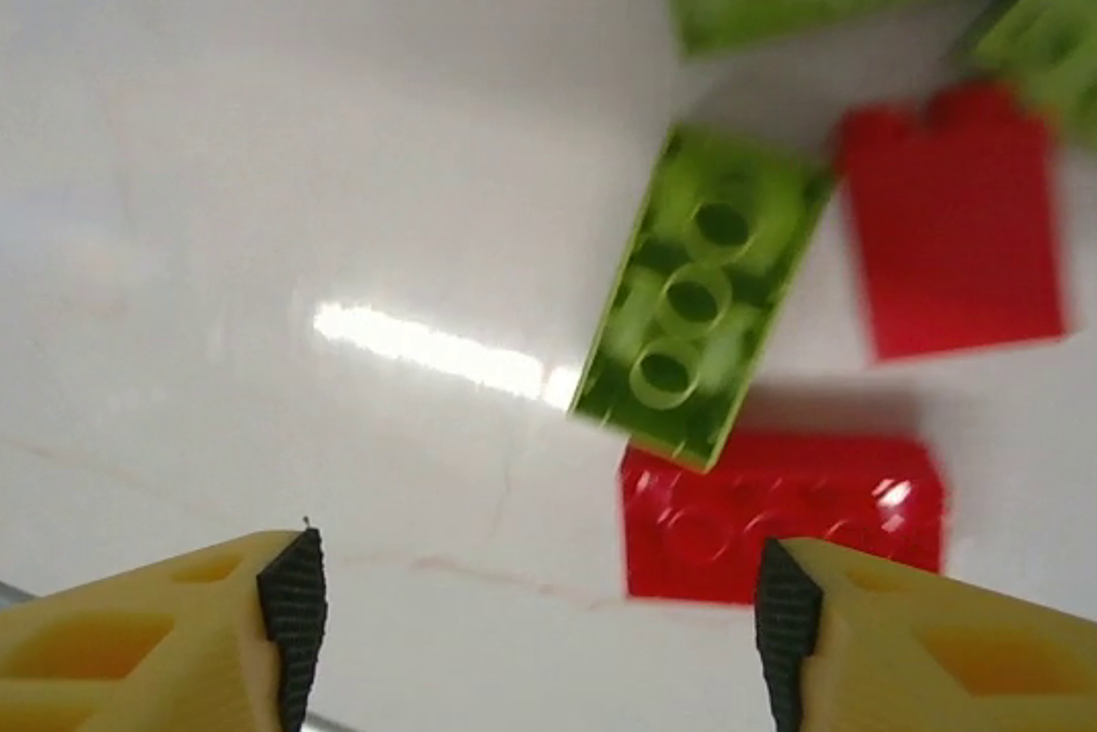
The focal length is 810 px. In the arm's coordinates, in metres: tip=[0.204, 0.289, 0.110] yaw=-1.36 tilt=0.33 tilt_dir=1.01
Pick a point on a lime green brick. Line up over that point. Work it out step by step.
Lime green brick: pixel (728, 214)
Going straight down, the gripper lands at: (629, 369)
Gap right in the picture ≈ 0.018 m
Gap up in the picture ≈ 0.032 m
Picture right, in the arm's axes = (cos(yaw), sin(yaw)) = (cos(-1.36), sin(-1.36)) = (0.209, -0.978)
Picture up, in the arm's axes = (-sin(yaw), cos(yaw)) = (0.978, 0.209)
Move = gap right * picture right + gap up * picture up = 0.018 * (0.209, -0.978) + 0.032 * (0.978, 0.209) = (0.035, -0.011) m
Target = tip + move = (0.204, 0.289) + (0.035, -0.011) = (0.239, 0.278) m
Length of the move = sqrt(0.035^2 + (-0.011)^2) = 0.037 m
Lined up before moving (within 0.02 m)? 0.037 >= 0.02, so no
